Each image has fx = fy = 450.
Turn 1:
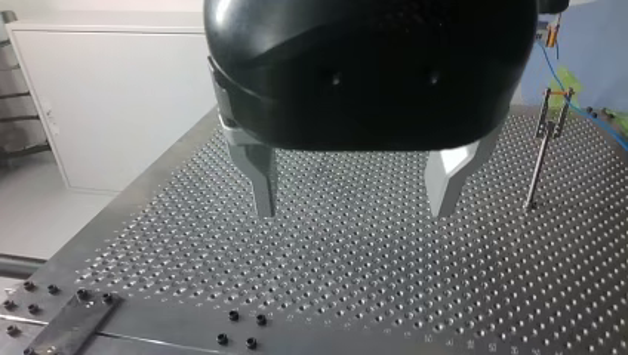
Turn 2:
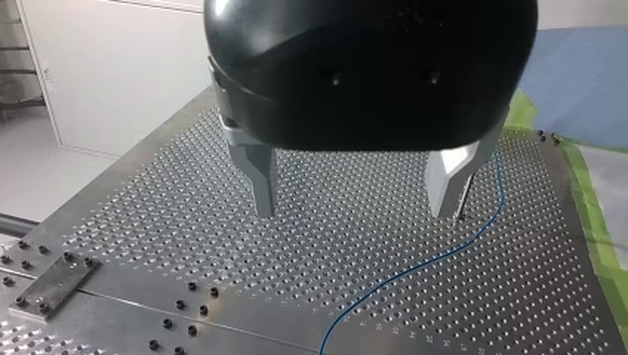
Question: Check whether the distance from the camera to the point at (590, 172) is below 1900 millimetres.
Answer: Yes.

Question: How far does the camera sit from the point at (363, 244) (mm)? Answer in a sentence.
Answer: The camera is separated from the point at (363, 244) by 668 millimetres.

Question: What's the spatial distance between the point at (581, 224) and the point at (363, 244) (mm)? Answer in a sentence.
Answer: The estimated distance from the point at (363, 244) to the point at (581, 224) is 387 millimetres.

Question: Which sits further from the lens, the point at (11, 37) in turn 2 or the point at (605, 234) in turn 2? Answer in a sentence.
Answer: In terms of distance to the camera, between the point at (605, 234) in turn 2 and the point at (11, 37) in turn 2 the larger belongs to the point at (11, 37) in turn 2.

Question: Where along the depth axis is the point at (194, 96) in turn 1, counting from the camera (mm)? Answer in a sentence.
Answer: The image puts the point at (194, 96) in turn 1 at a depth of 1640 millimetres.

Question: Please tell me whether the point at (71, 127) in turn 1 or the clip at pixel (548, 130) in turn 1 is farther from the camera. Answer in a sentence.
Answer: Of the two, the point at (71, 127) in turn 1 and the clip at pixel (548, 130) in turn 1, the farther is the point at (71, 127) in turn 1.

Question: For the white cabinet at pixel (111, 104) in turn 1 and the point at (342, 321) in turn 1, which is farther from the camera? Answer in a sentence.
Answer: Of the white cabinet at pixel (111, 104) in turn 1 and the point at (342, 321) in turn 1, the more distant from the viewpoint is the white cabinet at pixel (111, 104) in turn 1.

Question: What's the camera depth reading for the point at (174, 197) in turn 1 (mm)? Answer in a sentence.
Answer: In camera coordinates, the point at (174, 197) in turn 1 has a depth of 673 millimetres.

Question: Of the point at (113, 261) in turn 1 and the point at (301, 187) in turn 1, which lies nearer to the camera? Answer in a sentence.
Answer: Looking at the point at (113, 261) in turn 1 and the point at (301, 187) in turn 1, what sits nearer the lens is the point at (113, 261) in turn 1.

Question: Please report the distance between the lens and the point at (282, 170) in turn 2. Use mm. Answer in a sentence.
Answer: Measured from the camera, the point at (282, 170) in turn 2 is 819 millimetres away.

